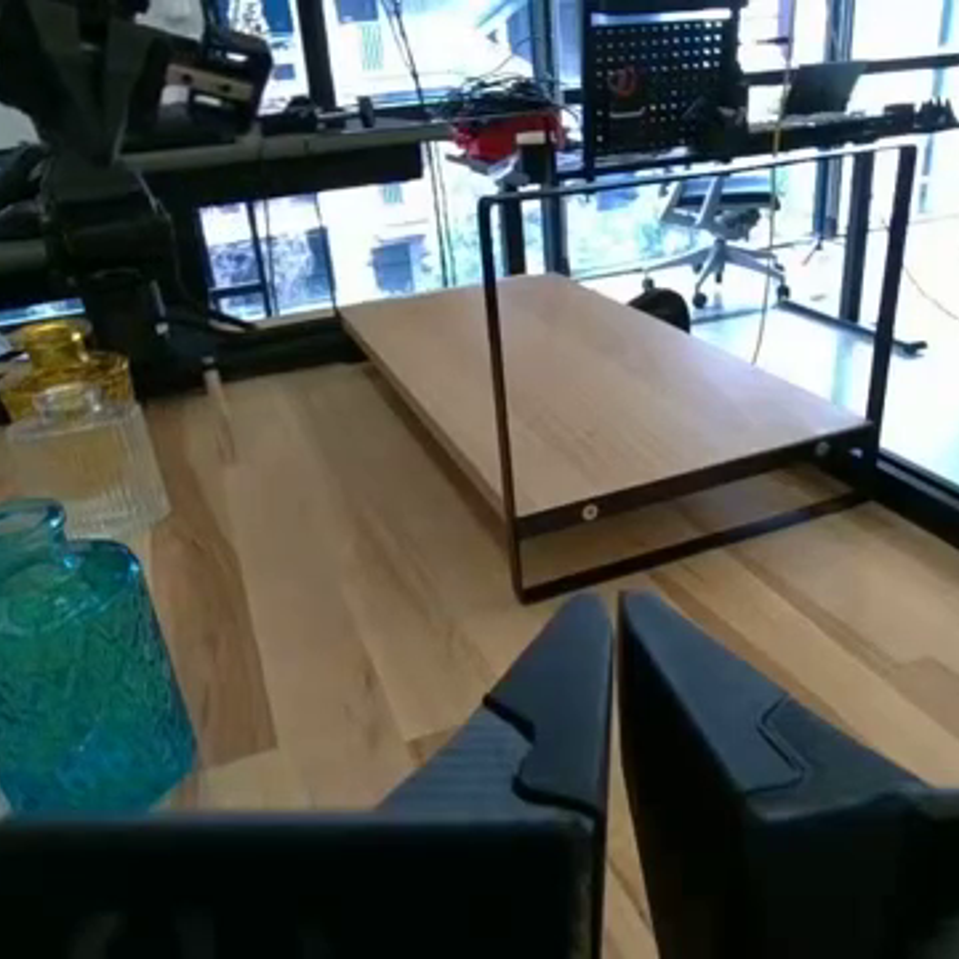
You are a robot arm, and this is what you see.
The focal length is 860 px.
[request] Swinging the camera right or left would put the teal vase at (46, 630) farther from the centre of view. Which is it?
[reply] right
[request] Would a leftward sideways sweep of the gripper, in the camera's view, be the direction that could clip the teal vase?
[reply] yes
